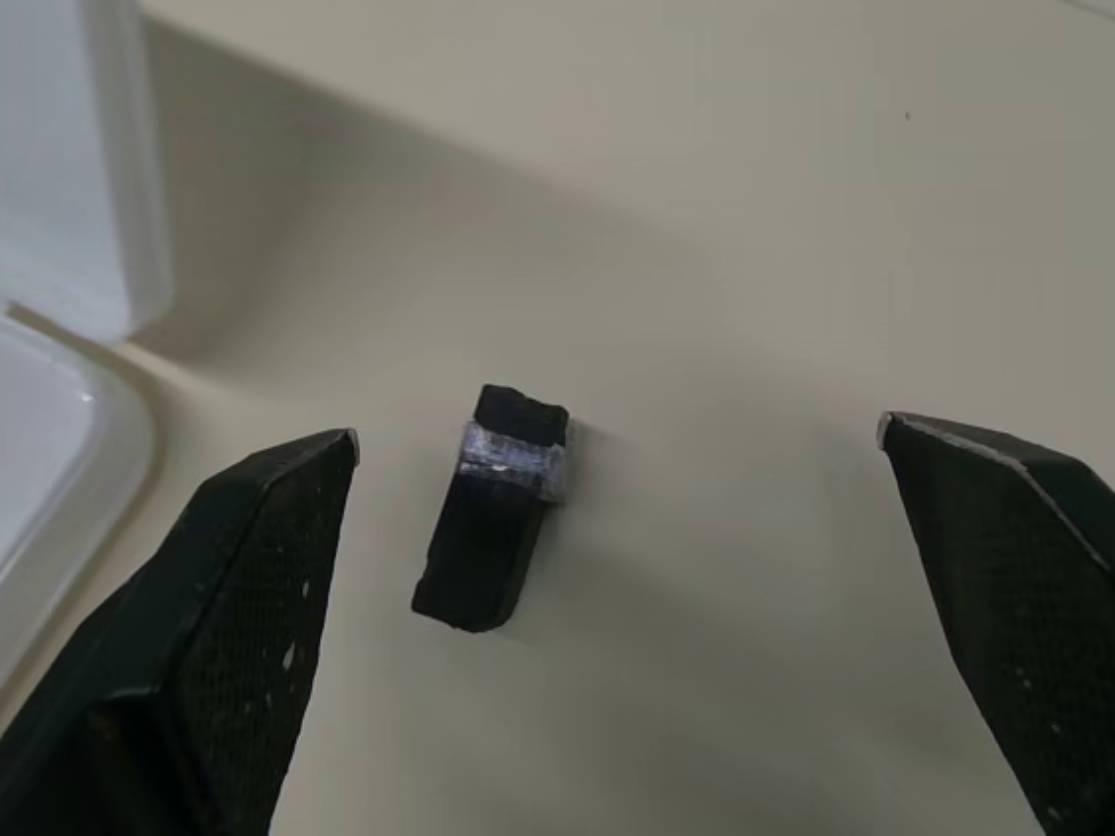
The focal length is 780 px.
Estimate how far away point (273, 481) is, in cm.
7.6
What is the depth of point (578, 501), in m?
0.138
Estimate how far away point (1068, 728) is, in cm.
6.5
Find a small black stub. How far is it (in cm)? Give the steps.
Position in the image: (491, 506)
Endpoints: (461, 630), (533, 399)
Size in pixels = sqrt((533 - 461)**2 + (630 - 399)**2) = 242 px
Real size ~ 3.9 cm
Distance = focal length * real size / size in pixels = 780 * 3.9 / 242 = 12.6 cm
